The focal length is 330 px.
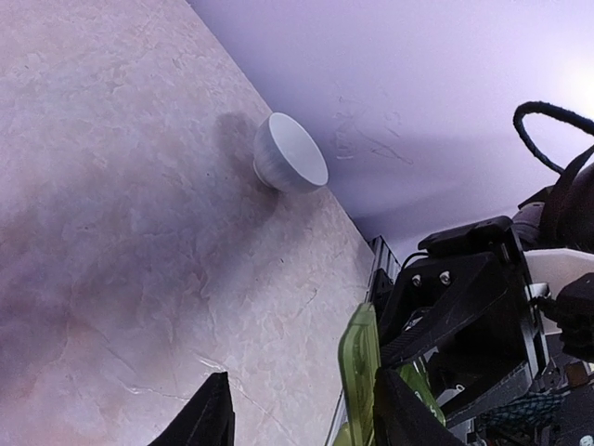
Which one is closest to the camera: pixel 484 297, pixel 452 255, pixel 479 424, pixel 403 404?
pixel 403 404

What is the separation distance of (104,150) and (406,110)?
531mm

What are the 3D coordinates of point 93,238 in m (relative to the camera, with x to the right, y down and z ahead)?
(-0.157, 0.011, 0.218)

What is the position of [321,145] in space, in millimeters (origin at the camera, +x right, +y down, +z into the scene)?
(49, -162, 671)

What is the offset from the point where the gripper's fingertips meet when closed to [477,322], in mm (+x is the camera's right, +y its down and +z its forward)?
(96, 3, 61)

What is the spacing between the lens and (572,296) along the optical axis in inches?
3.92

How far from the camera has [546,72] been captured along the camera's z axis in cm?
45.6

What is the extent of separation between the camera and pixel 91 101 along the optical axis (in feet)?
0.870

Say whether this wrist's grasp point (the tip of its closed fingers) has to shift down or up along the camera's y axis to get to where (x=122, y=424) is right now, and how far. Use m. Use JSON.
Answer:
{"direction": "down", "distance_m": 0.083}

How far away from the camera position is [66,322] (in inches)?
6.83

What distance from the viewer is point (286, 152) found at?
467 mm

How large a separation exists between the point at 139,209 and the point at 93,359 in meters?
0.136

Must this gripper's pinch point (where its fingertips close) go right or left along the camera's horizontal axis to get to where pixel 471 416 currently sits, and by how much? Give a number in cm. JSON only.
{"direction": "right", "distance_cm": 8.1}

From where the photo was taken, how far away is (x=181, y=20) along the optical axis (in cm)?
47.8

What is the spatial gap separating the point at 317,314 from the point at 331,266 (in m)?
0.103

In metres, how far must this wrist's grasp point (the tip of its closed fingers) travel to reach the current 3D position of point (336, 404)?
0.300

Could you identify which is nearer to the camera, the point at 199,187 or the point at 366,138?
the point at 199,187

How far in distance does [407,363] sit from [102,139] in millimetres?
299

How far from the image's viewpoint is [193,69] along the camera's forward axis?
438mm

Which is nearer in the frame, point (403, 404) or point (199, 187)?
point (403, 404)

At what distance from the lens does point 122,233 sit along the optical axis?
9.55 inches

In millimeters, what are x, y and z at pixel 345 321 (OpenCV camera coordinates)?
(67, 139, 445)

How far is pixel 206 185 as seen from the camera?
0.352 metres

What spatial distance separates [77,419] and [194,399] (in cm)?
15.2

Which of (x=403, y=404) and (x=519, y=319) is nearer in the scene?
(x=403, y=404)

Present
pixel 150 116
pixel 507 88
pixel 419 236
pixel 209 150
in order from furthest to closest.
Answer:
pixel 419 236 > pixel 507 88 > pixel 209 150 > pixel 150 116

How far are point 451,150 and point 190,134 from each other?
489 mm
